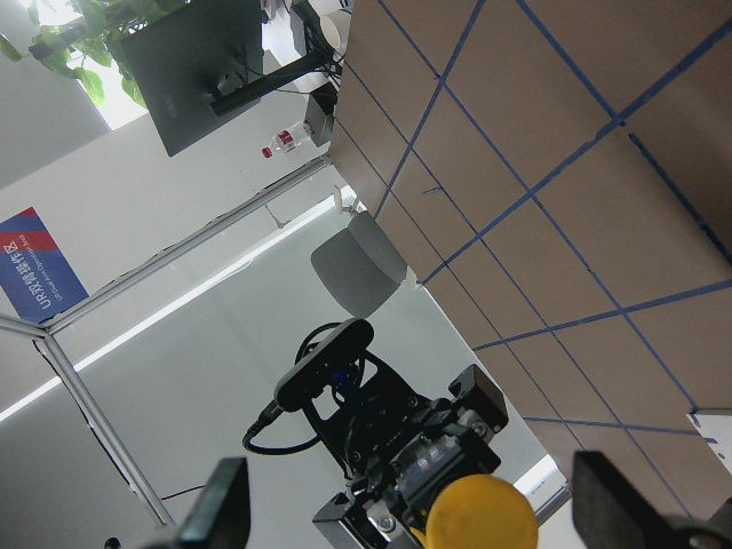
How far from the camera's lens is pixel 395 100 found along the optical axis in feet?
3.478

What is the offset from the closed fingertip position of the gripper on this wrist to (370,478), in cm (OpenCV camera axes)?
(-1.1, 6.0, 14.5)

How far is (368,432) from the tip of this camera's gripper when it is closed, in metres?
0.194

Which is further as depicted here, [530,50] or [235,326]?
[235,326]

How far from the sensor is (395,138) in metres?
1.161

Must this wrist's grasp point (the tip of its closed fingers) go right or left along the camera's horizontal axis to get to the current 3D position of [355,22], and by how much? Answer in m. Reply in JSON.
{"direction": "left", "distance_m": 0.037}

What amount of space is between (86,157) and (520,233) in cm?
244.3

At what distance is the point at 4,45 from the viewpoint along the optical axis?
8.394 feet

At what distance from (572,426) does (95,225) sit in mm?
2339

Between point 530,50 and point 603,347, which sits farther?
point 603,347

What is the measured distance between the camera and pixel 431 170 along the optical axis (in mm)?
1111

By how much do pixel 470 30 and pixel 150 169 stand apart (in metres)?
2.312

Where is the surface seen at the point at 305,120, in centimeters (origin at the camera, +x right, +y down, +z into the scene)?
(-18.7, -46.1, 159.2)

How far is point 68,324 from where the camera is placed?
137.9 cm

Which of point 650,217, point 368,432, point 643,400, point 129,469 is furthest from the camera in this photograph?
point 129,469

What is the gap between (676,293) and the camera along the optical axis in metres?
0.729

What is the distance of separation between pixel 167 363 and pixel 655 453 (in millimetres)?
2122

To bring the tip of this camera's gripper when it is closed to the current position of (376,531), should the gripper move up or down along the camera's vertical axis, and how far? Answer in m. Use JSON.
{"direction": "down", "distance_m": 0.076}

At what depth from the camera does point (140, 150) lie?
8.888 ft

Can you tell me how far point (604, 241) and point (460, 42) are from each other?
0.368 m

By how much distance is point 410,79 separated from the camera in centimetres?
97.4

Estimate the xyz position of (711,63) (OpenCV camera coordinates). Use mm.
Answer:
(330, -203, 508)

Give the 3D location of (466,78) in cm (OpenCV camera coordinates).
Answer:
(15.4, -30.9, 83.8)

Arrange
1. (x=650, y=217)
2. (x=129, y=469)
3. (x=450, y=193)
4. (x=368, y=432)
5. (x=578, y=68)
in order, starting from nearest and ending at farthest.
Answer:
(x=368, y=432), (x=578, y=68), (x=650, y=217), (x=450, y=193), (x=129, y=469)

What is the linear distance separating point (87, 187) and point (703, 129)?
2725mm

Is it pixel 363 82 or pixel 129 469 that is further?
pixel 129 469

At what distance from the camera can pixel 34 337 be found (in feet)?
4.343
